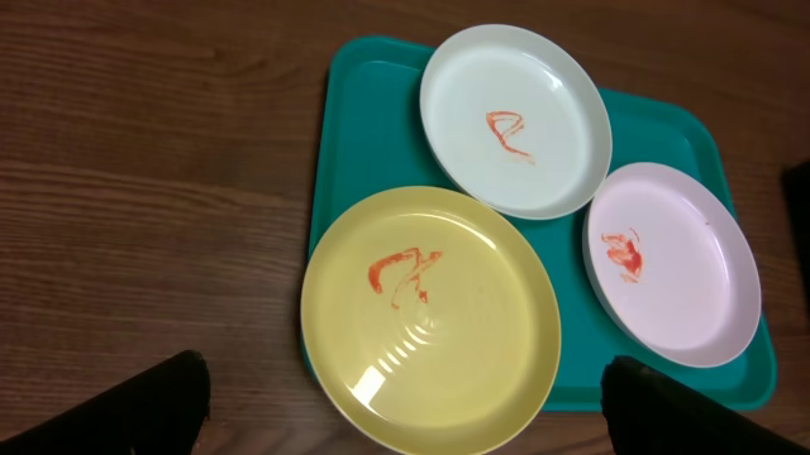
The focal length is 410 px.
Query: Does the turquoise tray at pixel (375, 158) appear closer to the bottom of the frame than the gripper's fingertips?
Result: No.
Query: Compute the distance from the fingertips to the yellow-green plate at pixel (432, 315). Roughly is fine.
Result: My estimate: 8 inches.
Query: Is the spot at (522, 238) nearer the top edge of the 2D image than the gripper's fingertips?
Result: Yes.
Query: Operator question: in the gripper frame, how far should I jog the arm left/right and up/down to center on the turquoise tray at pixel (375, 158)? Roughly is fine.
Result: Move the gripper 1 inch left and 1 inch down.
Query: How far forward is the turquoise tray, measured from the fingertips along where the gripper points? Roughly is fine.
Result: The turquoise tray is 10 inches ahead.
